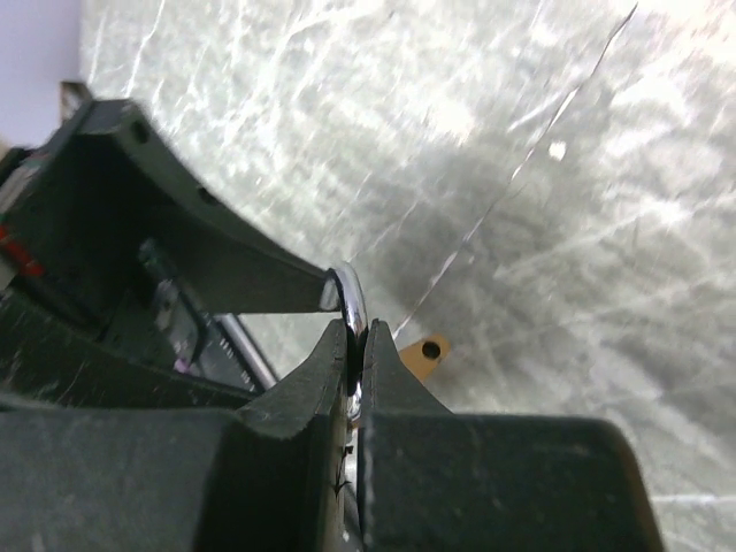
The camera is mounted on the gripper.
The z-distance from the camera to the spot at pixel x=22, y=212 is 11.9 centimetres.
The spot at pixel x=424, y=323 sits 23.9 centimetres from the camera.
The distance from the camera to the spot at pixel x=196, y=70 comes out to 34.4 centimetres.
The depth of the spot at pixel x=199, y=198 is 16.6 centimetres.
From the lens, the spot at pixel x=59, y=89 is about 55.9 centimetres away.
